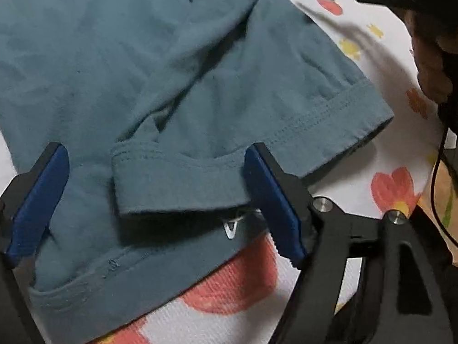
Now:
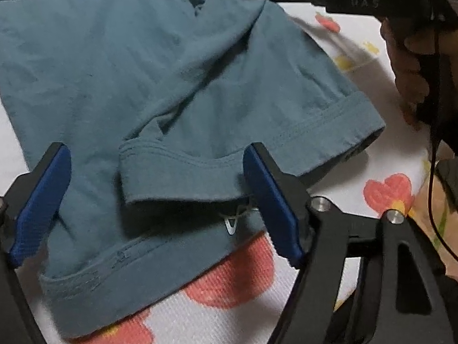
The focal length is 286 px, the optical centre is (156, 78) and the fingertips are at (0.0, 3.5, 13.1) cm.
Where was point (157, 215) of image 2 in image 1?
[154, 219]
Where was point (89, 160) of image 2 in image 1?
[80, 163]
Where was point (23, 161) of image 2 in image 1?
[12, 165]
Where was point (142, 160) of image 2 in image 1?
[137, 166]
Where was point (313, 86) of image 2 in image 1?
[317, 74]
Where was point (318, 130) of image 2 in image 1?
[323, 124]
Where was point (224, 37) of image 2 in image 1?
[221, 23]
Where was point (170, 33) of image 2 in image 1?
[164, 22]
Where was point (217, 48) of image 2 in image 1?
[213, 35]
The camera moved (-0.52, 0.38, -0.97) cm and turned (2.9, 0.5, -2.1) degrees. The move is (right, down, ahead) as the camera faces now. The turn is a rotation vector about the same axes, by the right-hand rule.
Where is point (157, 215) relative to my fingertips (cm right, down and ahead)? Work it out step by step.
Same point in image 1: (154, 219)
Lens distortion: significant, but it mostly cancels in the depth
Without the rotation = (154, 219) rotated by (-2.9, -0.5, 2.1) degrees = (146, 237)
Disparity in y = 237 - 215 = 22 px
Pixels from centre = 237 - 78 = 159 px
Depth = (focal length * move down - pixels from centre * move ahead) / disparity = (286 * 0.38 - 159 * (-0.97)) / 22 = (108.68 - (-154.23)) / 22 = 262.91 / 22 = 12.0 cm
Right of the camera ~ 0.1 cm
Down from the camera ~ 6.3 cm
From the fingertips = (right, down, depth) - fingertips = (0.1, 6.3, 12.0) - (0.0, 3.5, 13.1) = (0.1, 2.8, -1.1) cm
If I closed now, would that point be between the fingertips? no
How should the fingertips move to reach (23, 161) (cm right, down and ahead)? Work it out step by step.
Same point in image 1: (12, 165)
Lens distortion: too large to triangulate
Depth by eye ~ 12.5 cm
Right of the camera ~ -6.5 cm
Down from the camera ~ 4.1 cm
From the fingertips = (right, down, depth) - fingertips = (-6.5, 4.1, 12.5) - (0.0, 3.5, 13.1) = (-6.5, 0.6, -0.6) cm
If I closed now, would that point be between the fingertips? no
